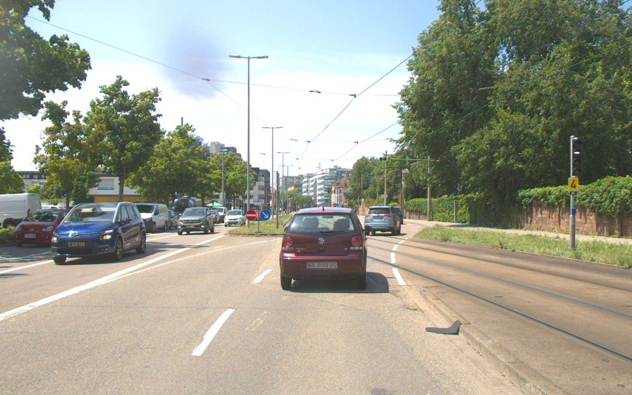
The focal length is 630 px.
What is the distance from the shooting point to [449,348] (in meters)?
6.83

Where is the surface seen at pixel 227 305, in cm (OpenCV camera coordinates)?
(-138, 160, 976)

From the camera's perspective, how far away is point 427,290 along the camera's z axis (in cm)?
1087

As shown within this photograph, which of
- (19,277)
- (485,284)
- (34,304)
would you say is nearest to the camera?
(34,304)

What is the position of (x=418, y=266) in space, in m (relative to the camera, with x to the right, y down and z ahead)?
(2.60, 1.67, 15.99)

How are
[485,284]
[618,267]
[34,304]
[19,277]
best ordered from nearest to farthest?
[34,304]
[485,284]
[19,277]
[618,267]

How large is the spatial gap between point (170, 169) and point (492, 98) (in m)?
26.5

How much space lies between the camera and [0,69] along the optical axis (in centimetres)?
2172

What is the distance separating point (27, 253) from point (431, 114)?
33.0m

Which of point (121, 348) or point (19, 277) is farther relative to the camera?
point (19, 277)

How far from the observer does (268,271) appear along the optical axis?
14.6 meters

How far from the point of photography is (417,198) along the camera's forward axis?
76.6m

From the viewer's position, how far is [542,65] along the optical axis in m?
41.9

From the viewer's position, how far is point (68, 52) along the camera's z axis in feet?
83.7

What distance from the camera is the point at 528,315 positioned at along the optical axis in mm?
8572

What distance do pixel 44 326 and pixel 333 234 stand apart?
4.81 m

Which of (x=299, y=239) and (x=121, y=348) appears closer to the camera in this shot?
(x=121, y=348)

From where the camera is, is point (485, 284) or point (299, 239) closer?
point (299, 239)

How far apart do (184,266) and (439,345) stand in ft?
33.6

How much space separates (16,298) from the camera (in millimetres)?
10503

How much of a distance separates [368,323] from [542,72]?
3567 centimetres

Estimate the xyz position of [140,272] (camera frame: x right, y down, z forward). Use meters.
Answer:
(-4.09, 1.67, 14.63)

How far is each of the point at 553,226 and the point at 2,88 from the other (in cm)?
2875
